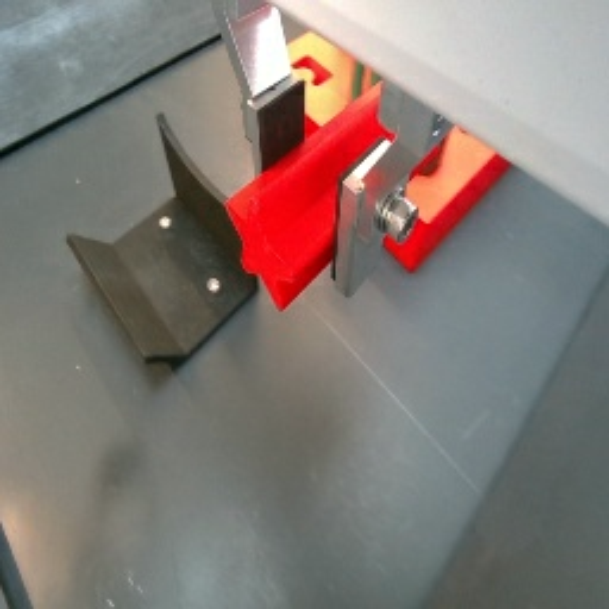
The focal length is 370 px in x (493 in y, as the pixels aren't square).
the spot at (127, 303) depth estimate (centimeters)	28.6
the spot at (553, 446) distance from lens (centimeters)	24.5
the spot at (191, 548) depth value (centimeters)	23.8
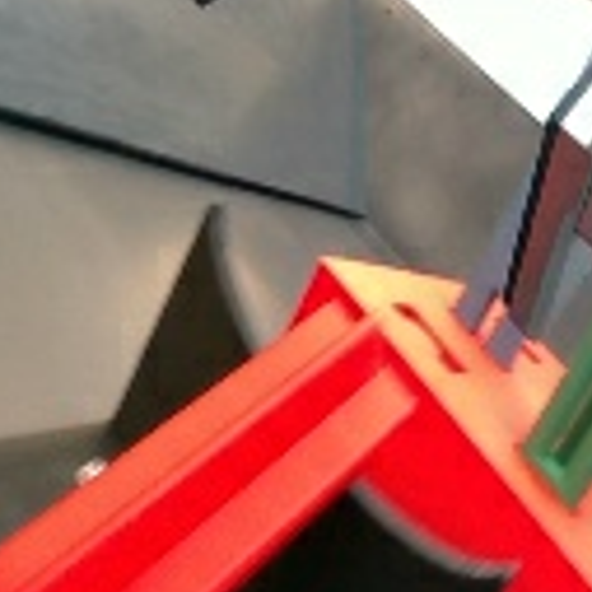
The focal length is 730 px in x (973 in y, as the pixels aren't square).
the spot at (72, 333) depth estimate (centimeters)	28.2
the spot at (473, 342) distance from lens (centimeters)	40.4
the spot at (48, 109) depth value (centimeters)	38.2
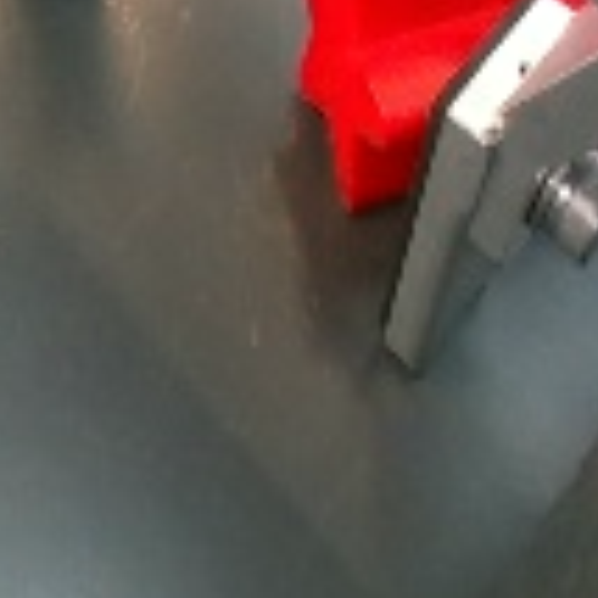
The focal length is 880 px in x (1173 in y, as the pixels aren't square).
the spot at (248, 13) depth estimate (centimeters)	16.0
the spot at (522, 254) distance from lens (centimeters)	14.3
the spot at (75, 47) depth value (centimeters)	15.3
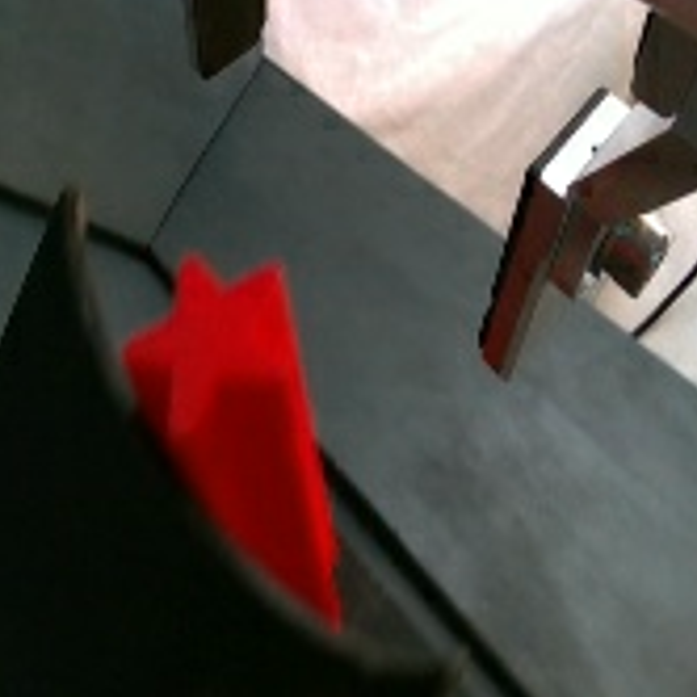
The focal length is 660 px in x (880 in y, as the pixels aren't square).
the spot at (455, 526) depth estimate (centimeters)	34.9
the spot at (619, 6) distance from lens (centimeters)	52.8
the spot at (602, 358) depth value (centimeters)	41.7
